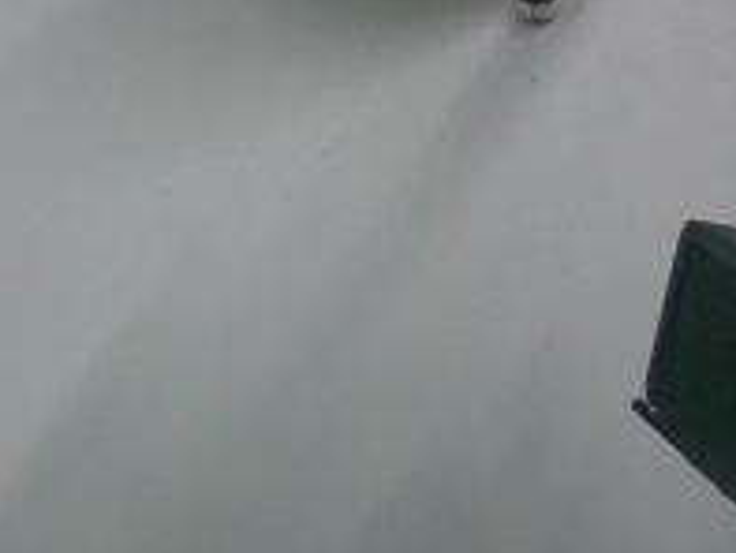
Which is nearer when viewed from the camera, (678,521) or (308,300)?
(678,521)

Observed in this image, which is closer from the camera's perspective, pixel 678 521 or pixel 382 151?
pixel 678 521

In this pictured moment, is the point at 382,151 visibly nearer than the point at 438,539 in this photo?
No

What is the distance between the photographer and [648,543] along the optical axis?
0.144 meters

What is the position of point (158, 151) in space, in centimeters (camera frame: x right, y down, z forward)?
(-5.5, -3.3, 20.9)

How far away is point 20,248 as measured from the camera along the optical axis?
19.6 centimetres

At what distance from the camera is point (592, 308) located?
6.70 inches

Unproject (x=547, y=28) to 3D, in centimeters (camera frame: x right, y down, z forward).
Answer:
(4.5, -6.4, 21.7)

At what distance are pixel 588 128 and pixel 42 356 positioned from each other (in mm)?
136

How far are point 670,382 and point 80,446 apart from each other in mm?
117

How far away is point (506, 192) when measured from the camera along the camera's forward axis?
189mm

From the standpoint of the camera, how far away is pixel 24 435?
165 millimetres

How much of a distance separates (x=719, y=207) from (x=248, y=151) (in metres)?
0.107

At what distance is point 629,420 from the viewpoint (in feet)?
0.511

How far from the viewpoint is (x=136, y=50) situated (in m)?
0.234

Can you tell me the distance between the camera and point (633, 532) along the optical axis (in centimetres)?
14.5

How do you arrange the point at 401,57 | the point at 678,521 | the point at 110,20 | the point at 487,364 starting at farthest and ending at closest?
the point at 110,20, the point at 401,57, the point at 487,364, the point at 678,521

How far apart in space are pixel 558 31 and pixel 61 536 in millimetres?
169

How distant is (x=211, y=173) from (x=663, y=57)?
11.2cm

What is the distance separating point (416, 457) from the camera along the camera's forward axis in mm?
155

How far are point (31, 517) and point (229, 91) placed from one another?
12.2 cm

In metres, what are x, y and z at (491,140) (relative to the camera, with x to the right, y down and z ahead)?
(0.028, -0.032, 0.198)

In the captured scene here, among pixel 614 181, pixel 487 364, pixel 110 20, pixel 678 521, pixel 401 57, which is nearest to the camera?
pixel 678 521
